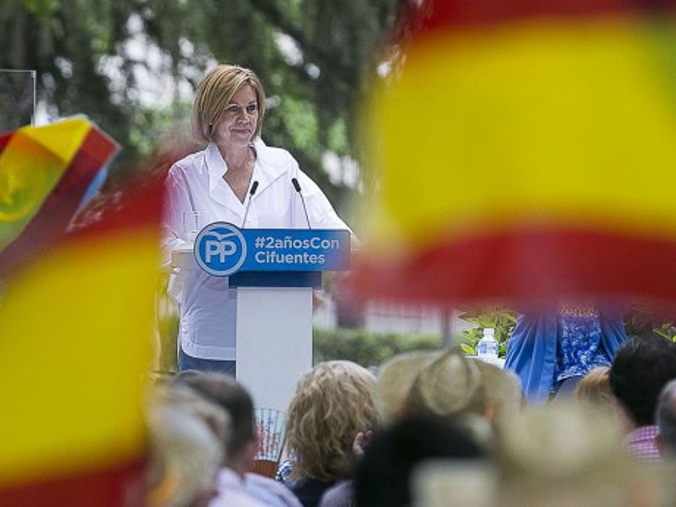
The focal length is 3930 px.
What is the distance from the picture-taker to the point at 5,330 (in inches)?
222

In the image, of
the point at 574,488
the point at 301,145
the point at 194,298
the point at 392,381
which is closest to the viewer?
the point at 574,488

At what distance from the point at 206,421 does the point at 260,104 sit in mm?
7780

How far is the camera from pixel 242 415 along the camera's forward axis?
756 centimetres

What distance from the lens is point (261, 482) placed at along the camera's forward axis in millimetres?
7887

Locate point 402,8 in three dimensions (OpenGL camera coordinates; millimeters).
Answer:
(105, 399, -6383)

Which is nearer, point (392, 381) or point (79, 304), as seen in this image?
point (79, 304)

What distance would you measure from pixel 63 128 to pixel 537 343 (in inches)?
193

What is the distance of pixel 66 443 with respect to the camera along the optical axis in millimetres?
5571

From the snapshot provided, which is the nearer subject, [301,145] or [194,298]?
[194,298]

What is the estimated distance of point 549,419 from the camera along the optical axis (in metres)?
5.35

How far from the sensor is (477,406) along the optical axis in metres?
6.64

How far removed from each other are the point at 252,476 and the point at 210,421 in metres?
1.69

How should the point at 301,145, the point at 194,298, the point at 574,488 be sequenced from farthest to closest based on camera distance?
the point at 301,145
the point at 194,298
the point at 574,488

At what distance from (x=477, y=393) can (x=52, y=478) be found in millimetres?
1348

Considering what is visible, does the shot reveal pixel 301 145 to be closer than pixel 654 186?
No

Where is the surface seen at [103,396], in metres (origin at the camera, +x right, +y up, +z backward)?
(-0.34, -0.20, -5.61)

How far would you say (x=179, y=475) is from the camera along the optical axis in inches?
231

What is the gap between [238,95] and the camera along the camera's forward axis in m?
13.9

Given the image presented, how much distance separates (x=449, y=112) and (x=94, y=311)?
0.69 metres

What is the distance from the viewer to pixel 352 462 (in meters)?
9.38

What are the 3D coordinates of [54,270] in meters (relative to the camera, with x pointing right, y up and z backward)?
(-0.41, -0.02, -5.72)

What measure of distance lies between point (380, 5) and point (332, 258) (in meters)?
20.8
